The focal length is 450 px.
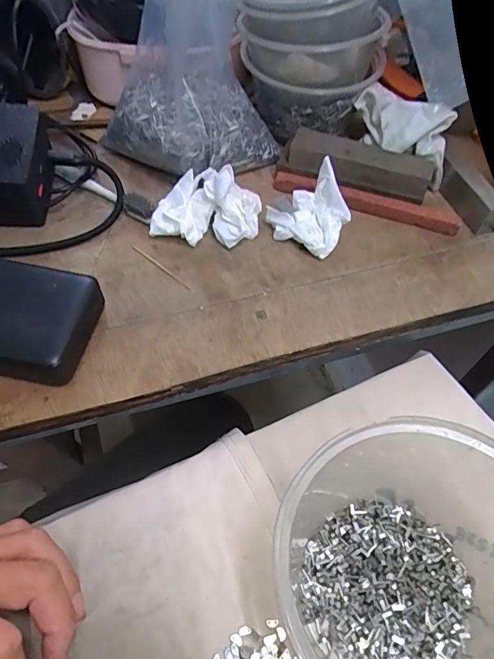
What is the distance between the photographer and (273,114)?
16.03 inches

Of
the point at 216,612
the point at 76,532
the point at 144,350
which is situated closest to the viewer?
the point at 216,612

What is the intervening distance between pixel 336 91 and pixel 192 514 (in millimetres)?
330

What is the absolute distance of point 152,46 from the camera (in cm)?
35.5

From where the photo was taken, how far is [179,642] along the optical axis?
8.48 inches

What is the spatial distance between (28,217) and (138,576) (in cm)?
27.2

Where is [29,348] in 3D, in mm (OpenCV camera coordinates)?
(-127, 13, 267)

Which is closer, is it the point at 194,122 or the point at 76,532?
the point at 76,532

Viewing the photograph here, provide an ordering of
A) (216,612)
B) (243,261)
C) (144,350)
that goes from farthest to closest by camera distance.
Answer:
1. (243,261)
2. (144,350)
3. (216,612)

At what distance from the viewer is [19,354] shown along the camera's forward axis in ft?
0.865

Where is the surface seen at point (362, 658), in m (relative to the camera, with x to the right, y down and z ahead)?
(0.061, 0.176, 0.218)

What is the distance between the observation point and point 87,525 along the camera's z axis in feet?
0.848

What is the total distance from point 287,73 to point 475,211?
0.577 ft

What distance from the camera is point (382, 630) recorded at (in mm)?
224

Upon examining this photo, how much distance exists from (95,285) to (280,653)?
24.3 centimetres

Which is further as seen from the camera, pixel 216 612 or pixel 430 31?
pixel 430 31

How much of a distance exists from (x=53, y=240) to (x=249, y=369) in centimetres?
17.8

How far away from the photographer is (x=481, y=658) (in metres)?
0.220

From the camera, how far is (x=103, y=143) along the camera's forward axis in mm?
401

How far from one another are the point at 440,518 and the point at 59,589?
22.3cm

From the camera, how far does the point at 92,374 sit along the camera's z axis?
28.3 cm

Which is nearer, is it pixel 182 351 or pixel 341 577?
pixel 341 577

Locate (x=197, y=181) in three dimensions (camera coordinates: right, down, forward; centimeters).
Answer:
(-3.7, -10.6, 35.8)
